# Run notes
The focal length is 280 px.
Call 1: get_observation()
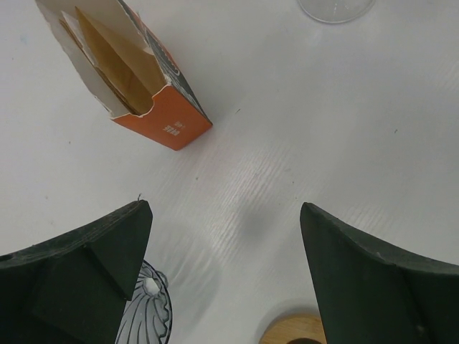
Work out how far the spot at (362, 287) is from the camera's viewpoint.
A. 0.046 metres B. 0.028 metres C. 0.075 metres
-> C
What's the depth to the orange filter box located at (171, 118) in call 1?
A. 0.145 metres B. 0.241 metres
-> B
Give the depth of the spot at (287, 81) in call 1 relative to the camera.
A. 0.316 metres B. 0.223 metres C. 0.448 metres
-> A
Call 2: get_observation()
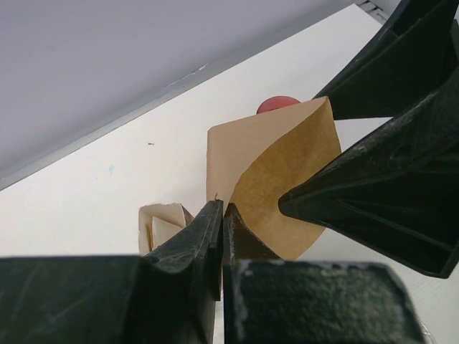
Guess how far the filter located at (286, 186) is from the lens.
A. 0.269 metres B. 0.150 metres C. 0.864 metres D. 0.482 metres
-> B
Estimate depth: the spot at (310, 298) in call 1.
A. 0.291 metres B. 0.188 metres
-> A
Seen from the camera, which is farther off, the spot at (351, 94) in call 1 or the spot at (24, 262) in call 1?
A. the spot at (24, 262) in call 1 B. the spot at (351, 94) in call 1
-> B
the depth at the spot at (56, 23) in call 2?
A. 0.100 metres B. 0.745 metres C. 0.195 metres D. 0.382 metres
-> D
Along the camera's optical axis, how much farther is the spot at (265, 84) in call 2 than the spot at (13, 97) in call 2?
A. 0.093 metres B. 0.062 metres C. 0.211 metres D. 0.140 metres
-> D
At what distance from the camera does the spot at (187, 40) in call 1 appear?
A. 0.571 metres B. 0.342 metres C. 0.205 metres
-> B
